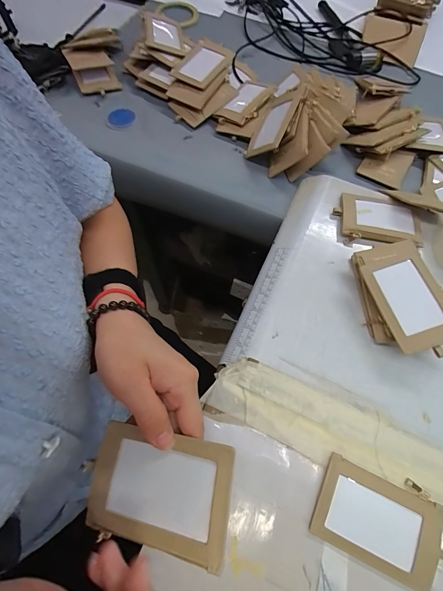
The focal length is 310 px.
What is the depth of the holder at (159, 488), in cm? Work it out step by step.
Opposite edges: (90, 484), (229, 514)
True span: about 10.2 cm
Span in pixels = sqrt((229 - 90)^2 + (514 - 484)^2) = 142 px
Depth = focal length * true span / span in pixels = 310 * 10.2 / 142 = 22.3 cm
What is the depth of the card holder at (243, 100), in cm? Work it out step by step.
Opposite edges: (213, 114), (273, 88)
True span: about 11.6 cm
Span in pixels = sqrt((273 - 213)^2 + (114 - 88)^2) = 65 px
Depth = focal length * true span / span in pixels = 310 * 11.6 / 65 = 55.3 cm
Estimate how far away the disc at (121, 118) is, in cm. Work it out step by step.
Opposite edges: (107, 118), (135, 118)
True span: about 5.0 cm
Span in pixels = 135 - 107 = 28 px
Depth = focal length * true span / span in pixels = 310 * 5.0 / 28 = 55.4 cm
